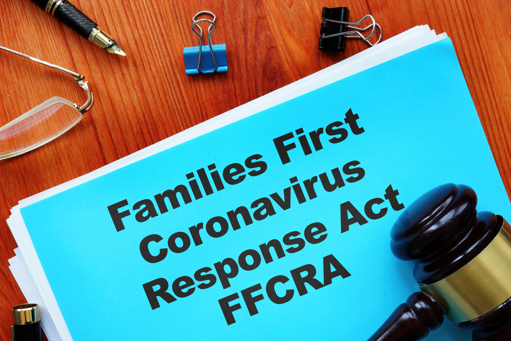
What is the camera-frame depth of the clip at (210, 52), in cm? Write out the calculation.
Edge pixels: (205, 10), (205, 73)
Actual span parallel to the image plane: about 2.8 cm
Span in pixels = 73 - 10 = 63 px
Focal length: about 640 px
Depth = focal length * actual span / span in pixels = 640 * 2.8 / 63 = 28.4 cm
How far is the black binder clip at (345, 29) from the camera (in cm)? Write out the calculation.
Edge pixels: (320, 29), (381, 29)
Actual span parallel to the image plane: about 2.8 cm
Span in pixels = 381 - 320 = 61 px
Depth = focal length * actual span / span in pixels = 640 * 2.8 / 61 = 29.4 cm
